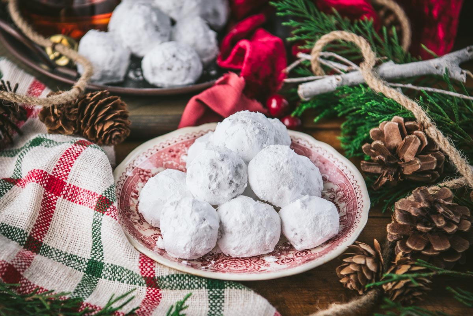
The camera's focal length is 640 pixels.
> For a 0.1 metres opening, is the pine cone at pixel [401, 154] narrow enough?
yes
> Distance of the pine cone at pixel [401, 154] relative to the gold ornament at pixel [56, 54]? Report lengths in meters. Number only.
0.312
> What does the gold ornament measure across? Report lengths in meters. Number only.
0.026
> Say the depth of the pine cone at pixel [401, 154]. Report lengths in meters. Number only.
0.444
